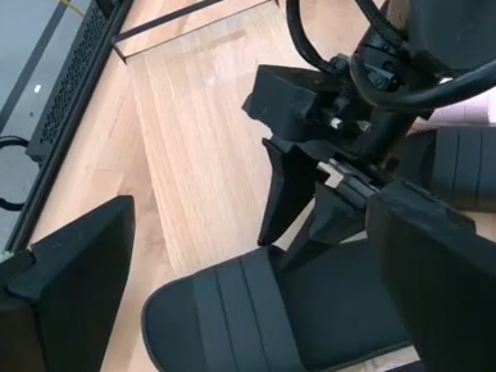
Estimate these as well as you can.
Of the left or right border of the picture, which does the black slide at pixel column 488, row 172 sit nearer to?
Right
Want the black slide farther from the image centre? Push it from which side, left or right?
Left
